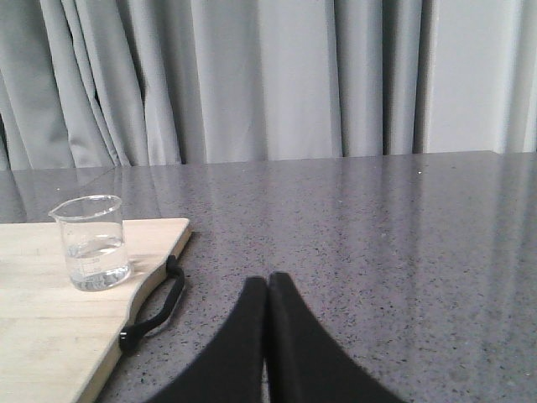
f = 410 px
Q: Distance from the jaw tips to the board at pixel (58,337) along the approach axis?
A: About 11.2 cm
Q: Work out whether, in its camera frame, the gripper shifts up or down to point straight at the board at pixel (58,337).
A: Down
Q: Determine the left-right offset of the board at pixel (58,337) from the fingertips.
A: Left 13.1 cm
